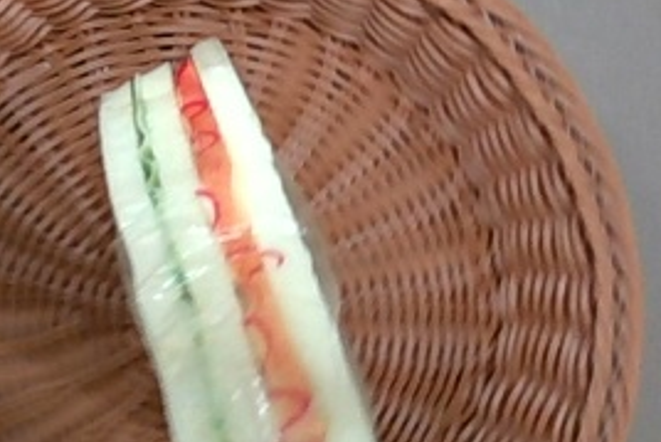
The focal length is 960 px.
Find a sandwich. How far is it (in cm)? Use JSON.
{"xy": [223, 297], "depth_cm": 25.6}
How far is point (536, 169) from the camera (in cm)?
31.3
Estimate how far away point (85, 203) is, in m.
0.34
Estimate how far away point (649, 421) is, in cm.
37.0
